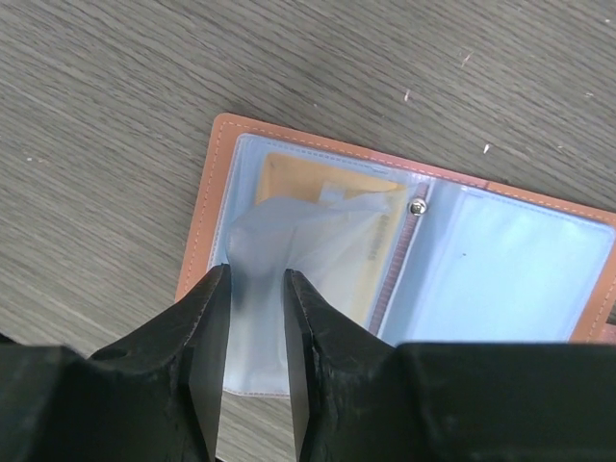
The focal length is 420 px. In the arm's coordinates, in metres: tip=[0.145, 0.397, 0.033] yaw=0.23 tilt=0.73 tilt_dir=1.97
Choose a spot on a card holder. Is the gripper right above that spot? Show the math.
Card holder: pixel (510, 259)
Spot straight below the gripper: (255, 276)
Offset right in the picture: about 0.092 m
Offset up in the picture: about 0.007 m
Picture right, in the arm's axes = (cos(yaw), sin(yaw)) = (cos(0.23), sin(0.23)) = (0.974, 0.228)
Picture up, in the arm's axes = (-sin(yaw), cos(yaw)) = (-0.228, 0.974)
Move = offset right * picture right + offset up * picture up = 0.092 * (0.974, 0.228) + 0.007 * (-0.228, 0.974) = (0.088, 0.028) m
New position = tip + move = (0.145, 0.397) + (0.088, 0.028) = (0.233, 0.425) m
Distance to move = sqrt(0.088^2 + 0.028^2) = 0.092 m
Lined up (within 0.02 m)? 0.092 >= 0.02, so no
